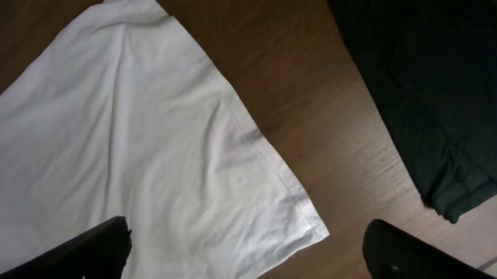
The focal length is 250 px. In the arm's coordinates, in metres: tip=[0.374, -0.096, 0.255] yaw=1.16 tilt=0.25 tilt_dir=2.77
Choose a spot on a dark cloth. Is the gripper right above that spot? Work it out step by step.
Dark cloth: pixel (422, 42)
Where the gripper would land: (249, 130)
Error right in the picture: about 0.222 m
Error up in the picture: about 0.119 m
Picture right, in the arm's axes = (cos(yaw), sin(yaw)) = (cos(1.16), sin(1.16)) = (0.399, 0.917)
Picture up, in the arm's axes = (-sin(yaw), cos(yaw)) = (-0.917, 0.399)
Move = error right * picture right + error up * picture up = 0.222 * (0.399, 0.917) + 0.119 * (-0.917, 0.399) = (-0.021, 0.251) m
New position = tip + move = (0.374, -0.096) + (-0.021, 0.251) = (0.353, 0.155) m
Distance to move = sqrt((-0.021)^2 + 0.251^2) = 0.252 m
Lined up (within 0.02 m)? 0.252 >= 0.02, so no
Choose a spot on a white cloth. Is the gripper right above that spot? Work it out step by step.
White cloth: pixel (133, 142)
Where the gripper would land: (249, 130)
Error right in the picture: about -0.164 m
Error up in the picture: about -0.019 m
Picture right, in the arm's axes = (cos(yaw), sin(yaw)) = (cos(1.16), sin(1.16)) = (0.399, 0.917)
Picture up, in the arm's axes = (-sin(yaw), cos(yaw)) = (-0.917, 0.399)
Move = error right * picture right + error up * picture up = -0.164 * (0.399, 0.917) + (-0.019) * (-0.917, 0.399) = (-0.048, -0.158) m
New position = tip + move = (0.374, -0.096) + (-0.048, -0.158) = (0.326, -0.254) m
Distance to move = sqrt((-0.048)^2 + (-0.158)^2) = 0.165 m
Lined up (within 0.02 m)? 0.165 >= 0.02, so no
